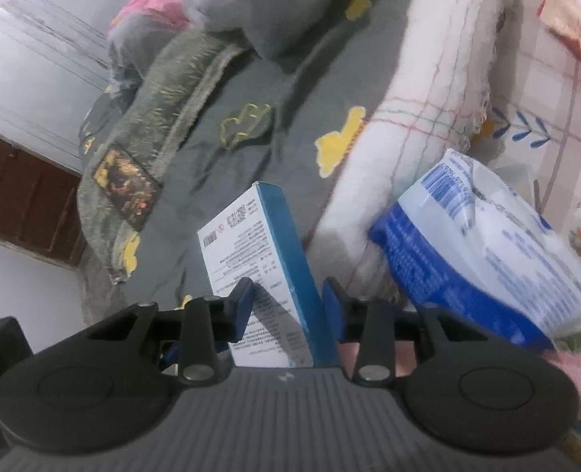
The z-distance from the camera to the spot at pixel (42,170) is 197.6 cm.
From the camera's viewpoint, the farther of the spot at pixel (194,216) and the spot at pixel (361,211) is the spot at pixel (194,216).
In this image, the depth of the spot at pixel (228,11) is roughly 29.9 cm.
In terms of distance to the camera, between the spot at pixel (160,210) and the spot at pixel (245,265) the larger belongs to the spot at pixel (160,210).
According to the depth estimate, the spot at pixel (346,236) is 22.8 cm from the camera.
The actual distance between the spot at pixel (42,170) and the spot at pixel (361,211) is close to 292.4 cm.
